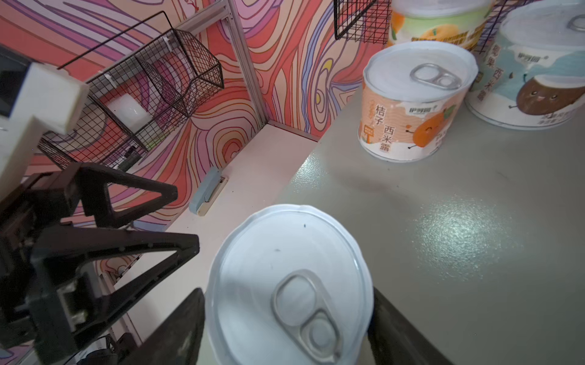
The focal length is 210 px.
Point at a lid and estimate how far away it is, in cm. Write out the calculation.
Pixel: (289, 297)
Opposite edges: (208, 284), (372, 284)
Span in the image = 372 - 208 = 164 px
Physical span ~ 6.8 cm
Depth = focal length * physical span / span in the image = 210 * 6.8 / 164 = 8.7 cm
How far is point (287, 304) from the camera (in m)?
0.081
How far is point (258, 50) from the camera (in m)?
0.666
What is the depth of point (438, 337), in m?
0.117
